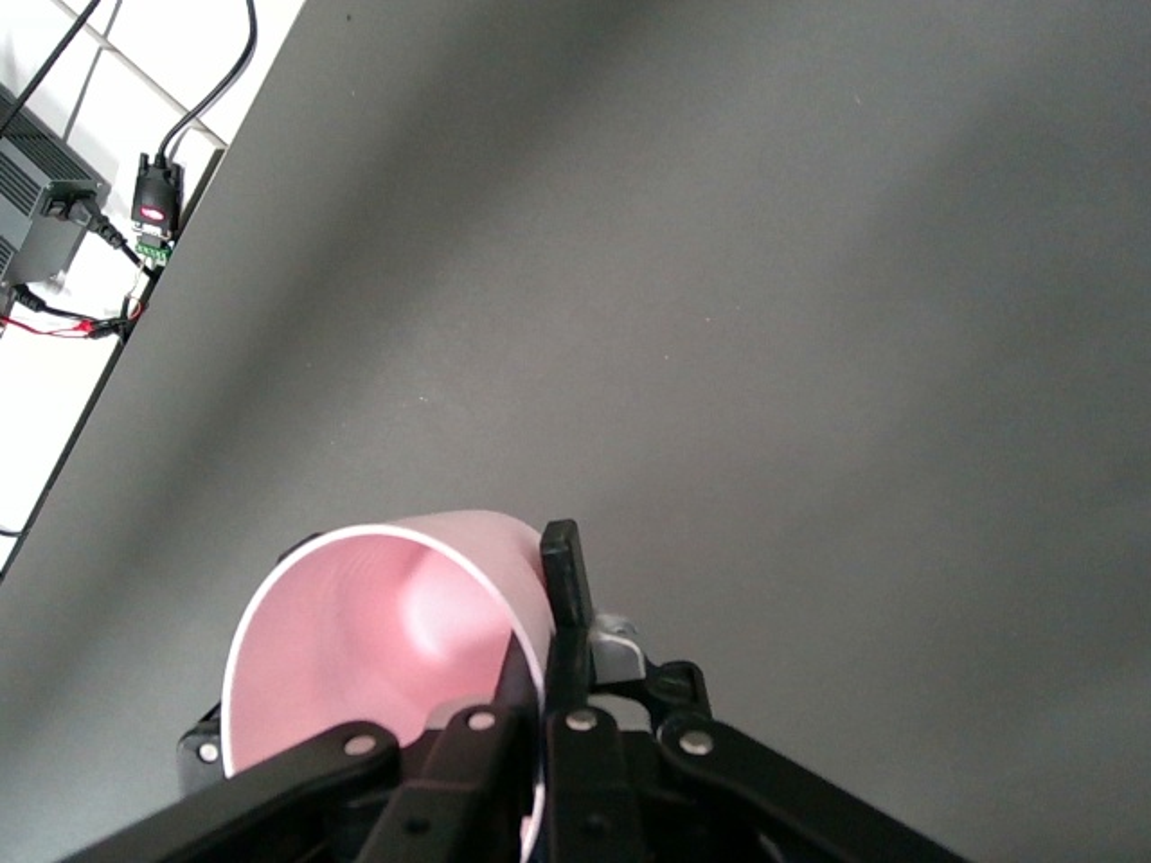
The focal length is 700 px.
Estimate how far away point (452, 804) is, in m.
0.090
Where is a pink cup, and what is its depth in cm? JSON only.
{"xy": [385, 624], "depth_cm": 20.8}
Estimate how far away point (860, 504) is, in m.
0.540
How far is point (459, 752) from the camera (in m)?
0.108
